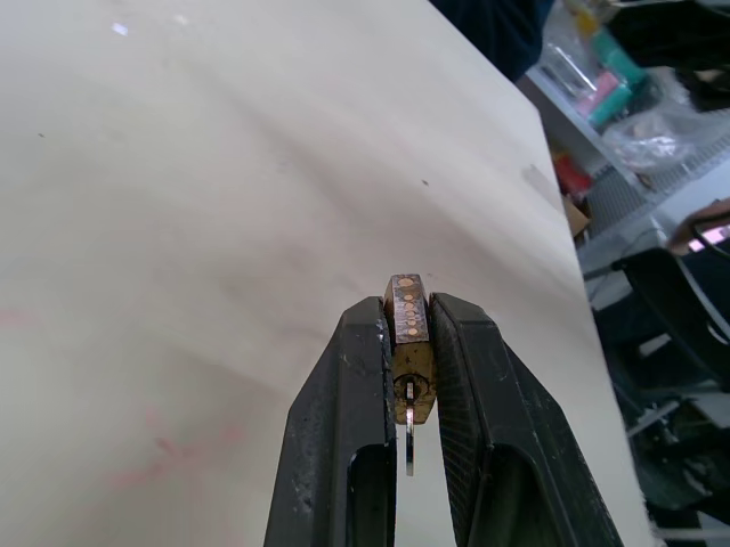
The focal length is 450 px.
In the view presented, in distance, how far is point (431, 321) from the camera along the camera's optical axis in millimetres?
95

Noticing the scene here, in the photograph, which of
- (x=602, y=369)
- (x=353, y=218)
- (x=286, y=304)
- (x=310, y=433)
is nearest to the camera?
(x=310, y=433)

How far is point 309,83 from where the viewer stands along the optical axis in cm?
22.3

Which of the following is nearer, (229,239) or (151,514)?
(151,514)

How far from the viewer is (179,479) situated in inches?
3.45

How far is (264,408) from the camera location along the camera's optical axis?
10.7 centimetres

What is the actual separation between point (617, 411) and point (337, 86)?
22.8cm

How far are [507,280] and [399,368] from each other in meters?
0.16

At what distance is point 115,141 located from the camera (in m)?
0.13

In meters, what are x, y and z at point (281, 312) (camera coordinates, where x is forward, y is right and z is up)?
(0.129, -0.024, -0.010)

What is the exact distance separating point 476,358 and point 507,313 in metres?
0.15

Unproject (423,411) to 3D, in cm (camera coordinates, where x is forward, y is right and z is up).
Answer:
(9.8, 1.3, -3.0)

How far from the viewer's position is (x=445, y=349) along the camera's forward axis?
8.2 cm

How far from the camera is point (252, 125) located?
0.569 ft

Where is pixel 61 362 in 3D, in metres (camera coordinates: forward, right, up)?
(0.087, -0.060, -0.017)

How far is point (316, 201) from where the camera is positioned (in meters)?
0.17

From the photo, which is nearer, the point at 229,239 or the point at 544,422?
the point at 544,422

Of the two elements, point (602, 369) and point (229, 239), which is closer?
point (229, 239)

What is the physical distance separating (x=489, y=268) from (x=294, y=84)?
5.21 inches

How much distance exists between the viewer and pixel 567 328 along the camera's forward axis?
0.824 feet

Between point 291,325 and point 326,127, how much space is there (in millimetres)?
116

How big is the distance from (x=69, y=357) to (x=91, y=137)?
0.219 feet

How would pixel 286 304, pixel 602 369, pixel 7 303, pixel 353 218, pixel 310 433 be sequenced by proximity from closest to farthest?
pixel 310 433 < pixel 7 303 < pixel 286 304 < pixel 353 218 < pixel 602 369
